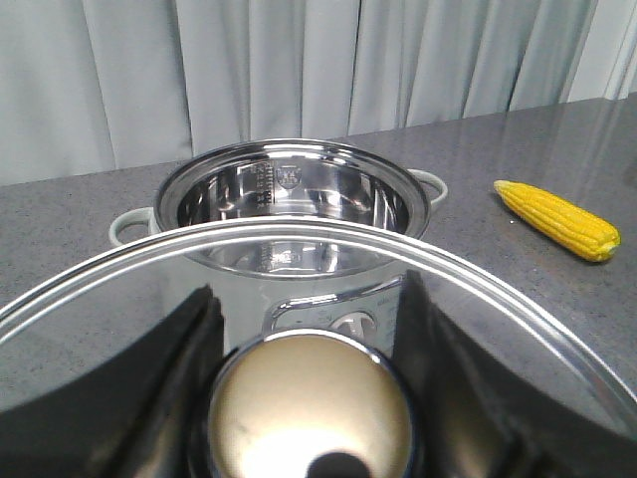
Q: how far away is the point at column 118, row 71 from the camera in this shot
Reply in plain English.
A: Close to 66.6 centimeters.
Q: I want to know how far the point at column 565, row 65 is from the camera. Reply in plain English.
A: About 104.8 centimeters.
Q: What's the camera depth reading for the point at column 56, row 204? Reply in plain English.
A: Its depth is about 64.9 centimeters.
